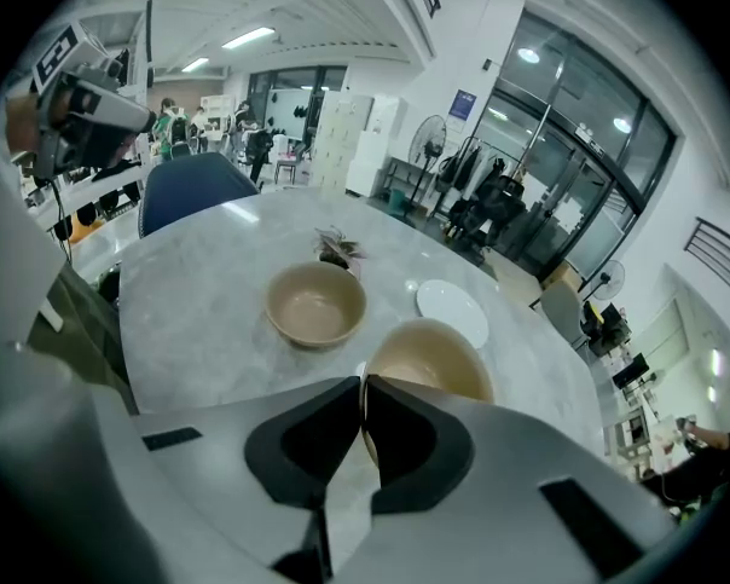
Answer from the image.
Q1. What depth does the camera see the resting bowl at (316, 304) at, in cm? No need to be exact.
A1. 25 cm.

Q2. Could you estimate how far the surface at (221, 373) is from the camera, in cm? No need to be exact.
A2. 16 cm.

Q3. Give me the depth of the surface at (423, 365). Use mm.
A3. 141 mm.

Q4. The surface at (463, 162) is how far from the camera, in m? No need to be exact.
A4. 2.32 m.

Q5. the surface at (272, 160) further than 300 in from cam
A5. Nope.

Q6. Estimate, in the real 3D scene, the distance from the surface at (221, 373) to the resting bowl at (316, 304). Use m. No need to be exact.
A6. 0.14 m.

